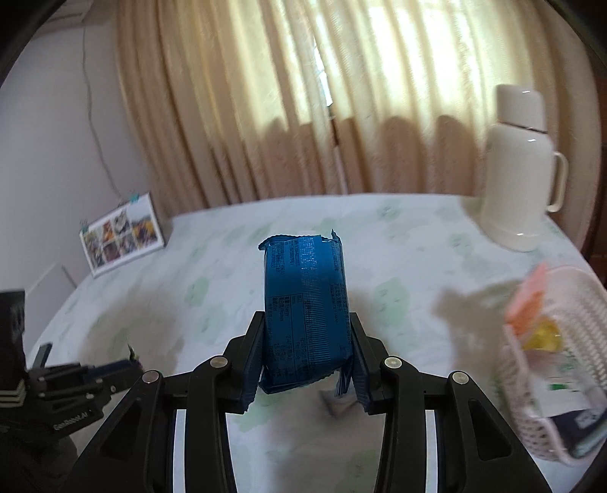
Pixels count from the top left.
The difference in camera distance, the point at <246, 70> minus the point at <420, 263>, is 39.8 cm.
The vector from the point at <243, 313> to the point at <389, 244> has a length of 22.2 cm.
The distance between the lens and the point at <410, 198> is 40.0 cm.
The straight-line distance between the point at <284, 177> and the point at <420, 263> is 79.6 cm.
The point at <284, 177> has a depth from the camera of 95.5 cm.
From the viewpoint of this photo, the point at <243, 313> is 27.4 cm away.
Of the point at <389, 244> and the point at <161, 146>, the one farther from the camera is the point at <161, 146>.
